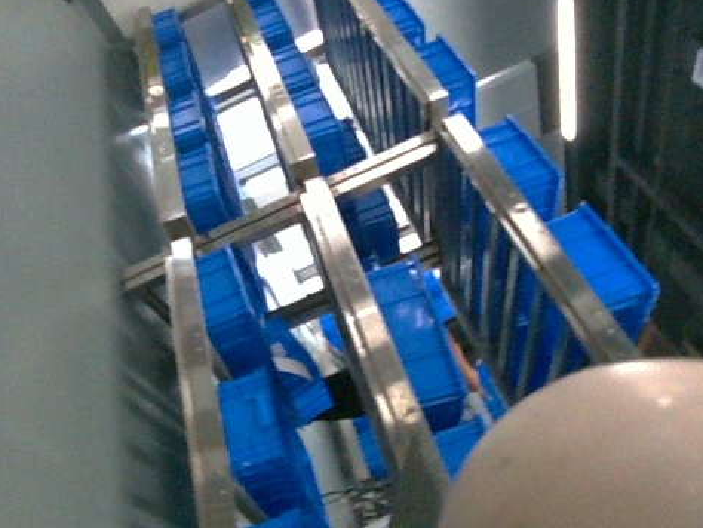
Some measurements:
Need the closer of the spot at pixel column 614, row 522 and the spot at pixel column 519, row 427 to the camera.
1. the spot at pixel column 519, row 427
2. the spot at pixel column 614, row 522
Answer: 2
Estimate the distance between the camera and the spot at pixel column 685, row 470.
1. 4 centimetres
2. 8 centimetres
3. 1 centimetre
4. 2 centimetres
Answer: 2
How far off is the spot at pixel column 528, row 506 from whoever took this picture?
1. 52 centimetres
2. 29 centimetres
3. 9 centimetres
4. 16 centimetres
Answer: 3
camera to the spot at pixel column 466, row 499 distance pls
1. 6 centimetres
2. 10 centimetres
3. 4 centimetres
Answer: 2
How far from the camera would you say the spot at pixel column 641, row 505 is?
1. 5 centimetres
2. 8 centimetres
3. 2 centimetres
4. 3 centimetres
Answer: 2
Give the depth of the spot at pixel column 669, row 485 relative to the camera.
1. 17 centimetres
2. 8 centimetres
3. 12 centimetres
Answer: 2
